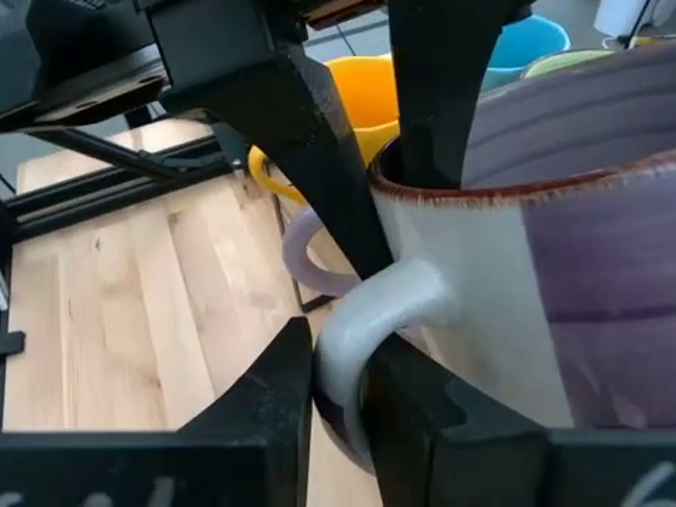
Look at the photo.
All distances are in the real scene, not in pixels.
The spot at (473,257) and the spot at (159,120) are 72.7 cm apart.
The vector from the spot at (380,482) to the spot at (175,169) has a length of 56.6 cm.
In the depth comparison of the spot at (175,169) and the spot at (409,89), the closer one is the spot at (409,89).
Along the camera's viewing axis, the spot at (380,482) is 8.7 cm out.
